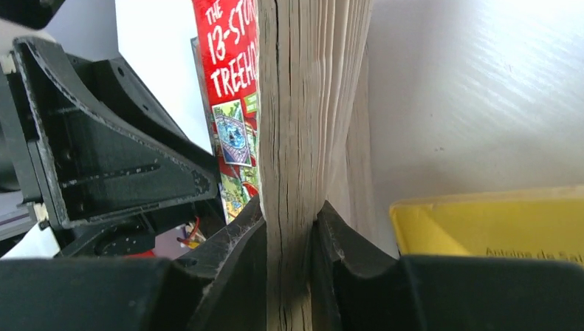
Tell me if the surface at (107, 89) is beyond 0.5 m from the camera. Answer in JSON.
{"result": false}
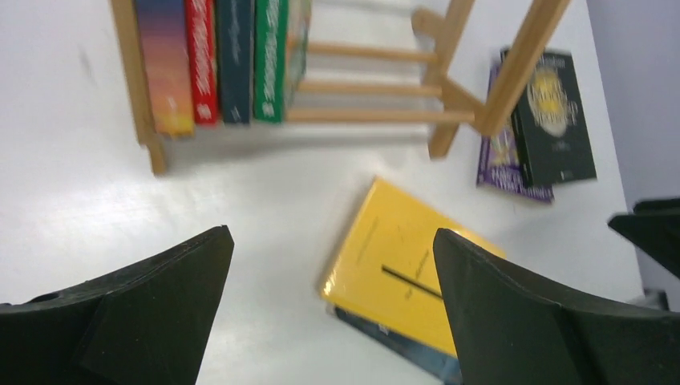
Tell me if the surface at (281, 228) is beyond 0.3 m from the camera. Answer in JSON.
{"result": true}
